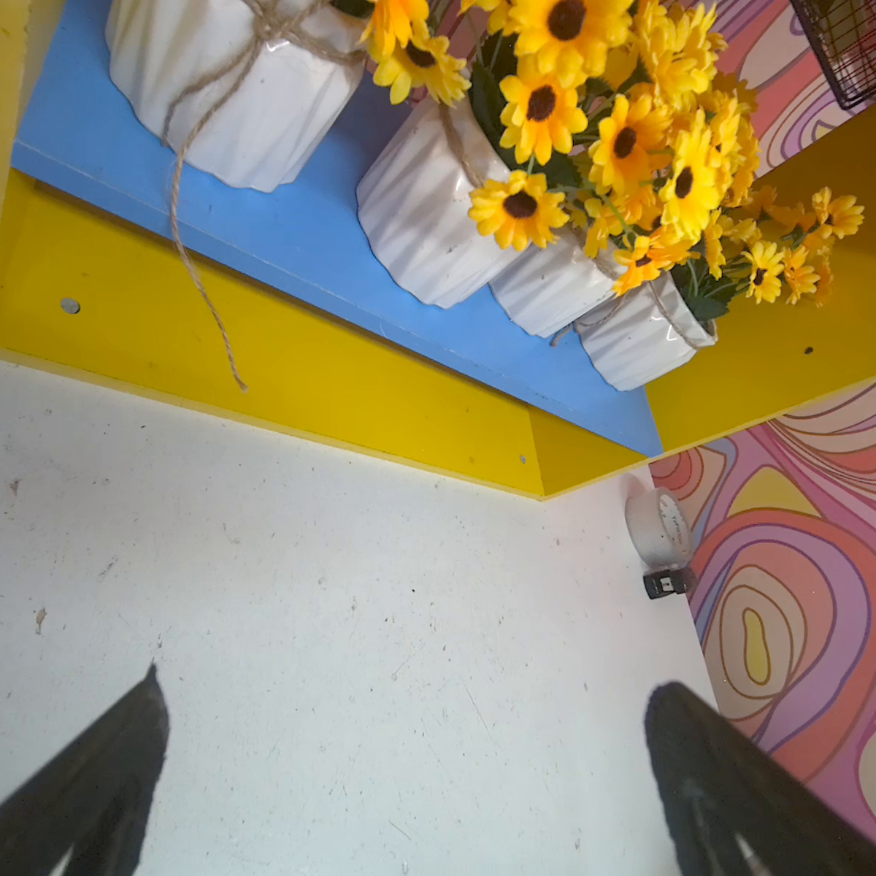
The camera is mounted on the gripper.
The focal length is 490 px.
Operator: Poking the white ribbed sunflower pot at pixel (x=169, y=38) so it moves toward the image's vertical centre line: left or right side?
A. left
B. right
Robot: A
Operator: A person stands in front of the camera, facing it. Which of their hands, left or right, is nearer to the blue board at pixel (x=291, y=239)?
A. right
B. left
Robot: A
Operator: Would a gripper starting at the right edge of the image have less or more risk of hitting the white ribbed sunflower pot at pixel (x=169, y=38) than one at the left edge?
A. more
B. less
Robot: B
